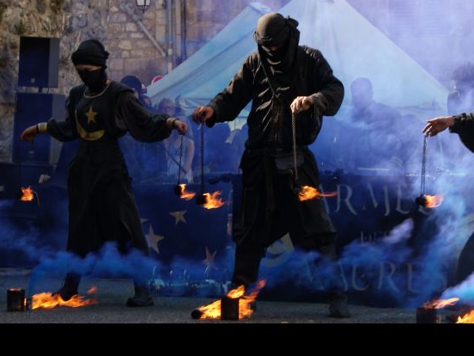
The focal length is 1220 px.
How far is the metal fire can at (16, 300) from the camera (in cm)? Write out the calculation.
Endpoints: (16, 288), (16, 311)
True span: about 17.6 cm
Apparent span = 311 - 288 = 23 px
Distance from the camera = focal length * true span / apparent span = 1220 * 17.6 / 23 = 933.6 cm
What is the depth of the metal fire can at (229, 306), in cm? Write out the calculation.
Endpoints: (227, 295), (227, 320)
True span: about 17.2 cm
Apparent span = 320 - 295 = 25 px
Distance from the camera = focal length * true span / apparent span = 1220 * 17.2 / 25 = 839.4 cm
